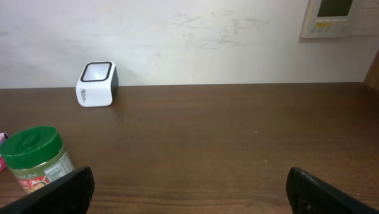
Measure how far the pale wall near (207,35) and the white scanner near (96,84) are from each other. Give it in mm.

330 mm

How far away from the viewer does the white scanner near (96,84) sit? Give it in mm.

493 mm

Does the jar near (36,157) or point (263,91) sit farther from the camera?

point (263,91)

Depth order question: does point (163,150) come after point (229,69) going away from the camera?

no

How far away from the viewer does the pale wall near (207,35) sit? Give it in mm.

553 mm

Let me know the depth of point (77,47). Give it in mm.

576 mm

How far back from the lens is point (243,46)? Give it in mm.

567 mm

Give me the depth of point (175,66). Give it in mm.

601 mm

